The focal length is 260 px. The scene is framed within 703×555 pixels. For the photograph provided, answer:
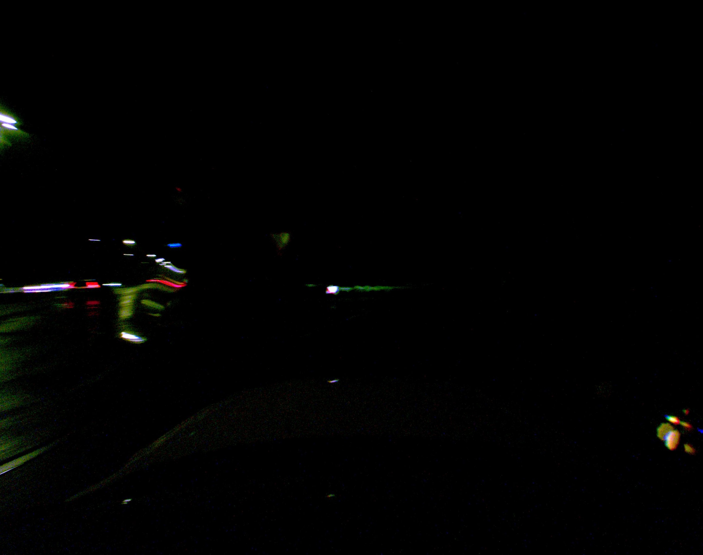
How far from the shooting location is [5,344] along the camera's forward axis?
20.6 ft

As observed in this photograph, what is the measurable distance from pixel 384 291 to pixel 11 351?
17886 millimetres

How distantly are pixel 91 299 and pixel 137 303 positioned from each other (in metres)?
22.1

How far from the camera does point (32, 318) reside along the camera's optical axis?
33.4 ft

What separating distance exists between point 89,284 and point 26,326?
15889 mm

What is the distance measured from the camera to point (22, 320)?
979 cm

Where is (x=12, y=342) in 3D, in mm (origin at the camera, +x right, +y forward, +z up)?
(-8508, 6515, -1625)

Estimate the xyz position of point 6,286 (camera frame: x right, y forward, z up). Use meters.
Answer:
(-28.62, 21.54, -0.86)

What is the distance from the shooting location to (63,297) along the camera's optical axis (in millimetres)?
19673

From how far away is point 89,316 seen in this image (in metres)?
11.0

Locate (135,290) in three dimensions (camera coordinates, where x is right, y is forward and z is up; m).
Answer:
(-4.62, 5.51, -0.29)

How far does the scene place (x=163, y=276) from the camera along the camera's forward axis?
129 feet

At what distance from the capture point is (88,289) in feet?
67.2

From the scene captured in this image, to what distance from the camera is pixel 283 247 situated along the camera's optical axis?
9.12 m

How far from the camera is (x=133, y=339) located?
21.1 ft
